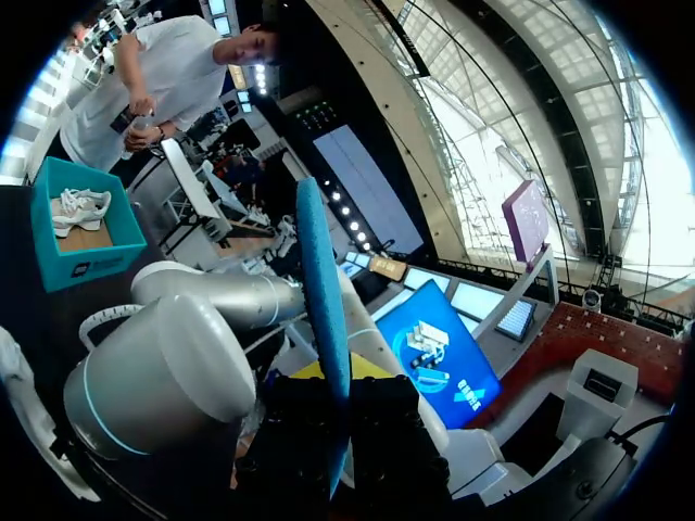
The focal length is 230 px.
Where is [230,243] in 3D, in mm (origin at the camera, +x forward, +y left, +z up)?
(2881, 1577, 308)

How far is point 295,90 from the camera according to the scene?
5.313 meters

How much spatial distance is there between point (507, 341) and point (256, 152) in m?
7.051

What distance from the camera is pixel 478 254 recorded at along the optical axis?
502.2 cm

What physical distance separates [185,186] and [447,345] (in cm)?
241.4

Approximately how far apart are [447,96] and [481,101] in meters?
0.919

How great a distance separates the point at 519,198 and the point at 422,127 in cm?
466.2

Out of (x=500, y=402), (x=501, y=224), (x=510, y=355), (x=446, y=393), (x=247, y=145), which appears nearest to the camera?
(x=446, y=393)

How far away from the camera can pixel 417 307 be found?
133.9cm

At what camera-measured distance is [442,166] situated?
5373 mm

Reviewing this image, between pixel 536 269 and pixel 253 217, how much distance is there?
16.521 feet

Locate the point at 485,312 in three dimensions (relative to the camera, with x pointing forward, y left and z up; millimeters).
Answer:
(2731, -1960, -642)

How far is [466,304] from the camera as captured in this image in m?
3.169

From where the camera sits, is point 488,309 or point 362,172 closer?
point 488,309

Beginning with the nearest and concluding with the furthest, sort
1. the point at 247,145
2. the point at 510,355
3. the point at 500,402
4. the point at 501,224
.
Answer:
the point at 500,402
the point at 510,355
the point at 501,224
the point at 247,145

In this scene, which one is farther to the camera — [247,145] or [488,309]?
[247,145]

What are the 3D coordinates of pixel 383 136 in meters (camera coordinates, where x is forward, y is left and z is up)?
(5.337, -1.021, 3.440)

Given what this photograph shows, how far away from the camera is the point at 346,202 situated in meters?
6.432

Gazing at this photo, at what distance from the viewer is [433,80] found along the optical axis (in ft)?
12.954

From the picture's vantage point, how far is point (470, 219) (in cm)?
514.0

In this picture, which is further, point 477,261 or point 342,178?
point 342,178

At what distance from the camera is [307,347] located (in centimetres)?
206.8

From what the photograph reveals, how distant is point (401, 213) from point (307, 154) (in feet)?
10.488
